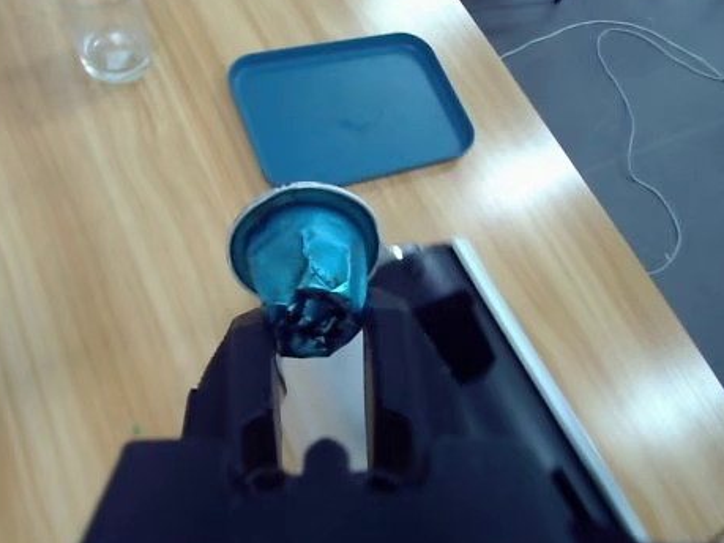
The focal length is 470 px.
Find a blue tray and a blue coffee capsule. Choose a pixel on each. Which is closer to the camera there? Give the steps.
Blue tray: pixel (347, 111), depth ≈ 49.5 cm
Blue coffee capsule: pixel (305, 243), depth ≈ 11.5 cm
Depths: 11.5 < 49.5
Closer to the camera: blue coffee capsule
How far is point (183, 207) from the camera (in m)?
0.431
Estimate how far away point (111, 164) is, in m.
0.431
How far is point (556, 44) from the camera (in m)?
1.749
